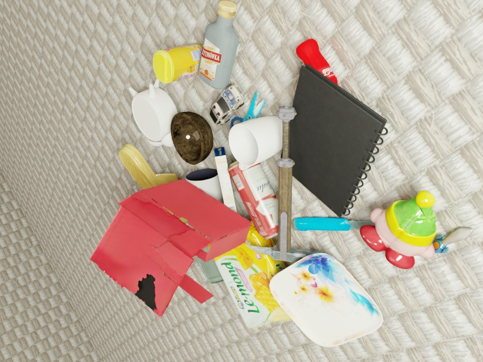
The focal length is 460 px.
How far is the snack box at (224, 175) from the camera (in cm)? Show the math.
Edges: (220, 147), (231, 210)
Real size across the view ~ 14.1 cm
Size in pixels = sqrt((231 - 220)**2 + (210 - 147)**2) = 64 px
Distance = focal length * real size / size in pixels = 460 * 14.1 / 64 = 101.3 cm
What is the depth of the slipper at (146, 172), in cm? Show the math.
Edges: (123, 145), (176, 180)
Real size across the view ~ 16.8 cm
Size in pixels = sqrt((176 - 123)**2 + (180 - 145)**2) = 64 px
Distance = focal length * real size / size in pixels = 460 * 16.8 / 64 = 120.8 cm
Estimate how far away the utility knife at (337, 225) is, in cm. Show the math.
Edges: (292, 224), (373, 224)
Real size across the view ~ 14.9 cm
Size in pixels = 373 - 292 = 81 px
Distance = focal length * real size / size in pixels = 460 * 14.9 / 81 = 84.6 cm
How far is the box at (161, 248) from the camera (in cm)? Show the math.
Edges: (202, 191), (136, 296)
Real size across the view ~ 24.5 cm
Size in pixels = sqrt((202 - 136)**2 + (296 - 191)**2) = 124 px
Distance = focal length * real size / size in pixels = 460 * 24.5 / 124 = 90.9 cm
